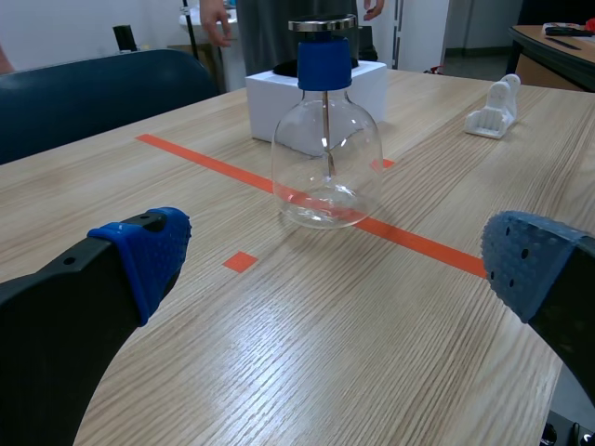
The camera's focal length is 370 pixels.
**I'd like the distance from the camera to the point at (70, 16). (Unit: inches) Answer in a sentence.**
The z-distance from the camera to the point at (70, 16) is 61.3 inches.

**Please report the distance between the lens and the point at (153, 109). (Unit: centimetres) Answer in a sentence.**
Along the camera's viewing axis, the point at (153, 109) is 67.6 centimetres out.

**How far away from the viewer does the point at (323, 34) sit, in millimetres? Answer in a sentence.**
The distance between the lens and the point at (323, 34) is 261 millimetres.

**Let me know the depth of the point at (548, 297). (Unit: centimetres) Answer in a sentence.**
The camera sees the point at (548, 297) at a depth of 8.1 centimetres.

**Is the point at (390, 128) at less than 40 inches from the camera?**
yes

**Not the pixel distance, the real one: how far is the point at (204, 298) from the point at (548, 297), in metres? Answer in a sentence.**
The segment joining the point at (204, 298) and the point at (548, 297) has a length of 0.211 metres.

